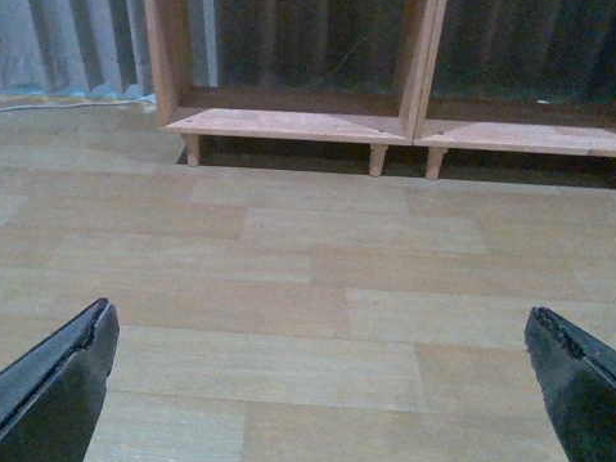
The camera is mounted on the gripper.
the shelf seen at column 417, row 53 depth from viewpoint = 44 inches
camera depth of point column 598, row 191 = 50 inches
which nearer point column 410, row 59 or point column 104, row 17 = point column 410, row 59
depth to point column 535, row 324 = 4 inches
